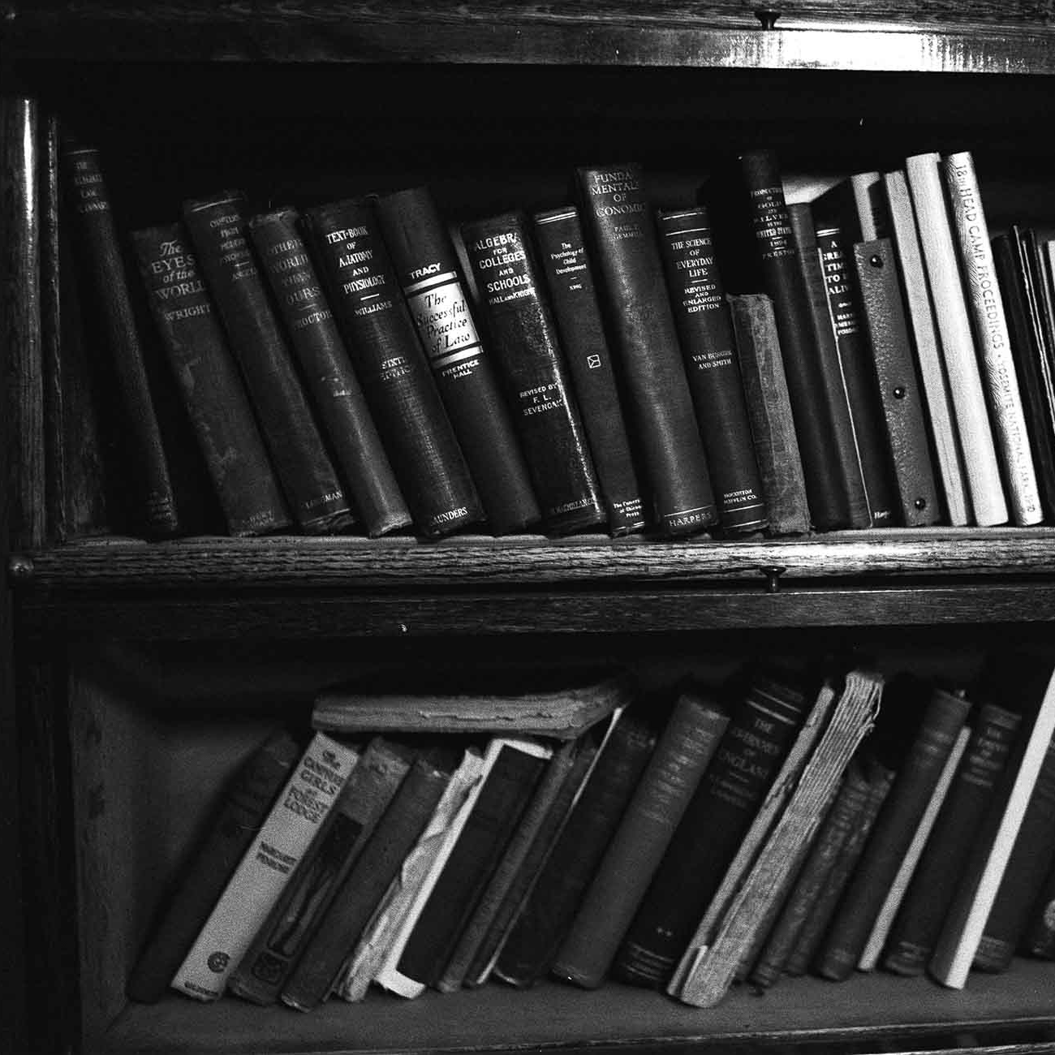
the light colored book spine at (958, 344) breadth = 2 centimetres
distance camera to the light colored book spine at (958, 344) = 98 centimetres
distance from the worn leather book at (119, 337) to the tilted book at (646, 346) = 30 centimetres
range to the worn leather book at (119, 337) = 92 centimetres
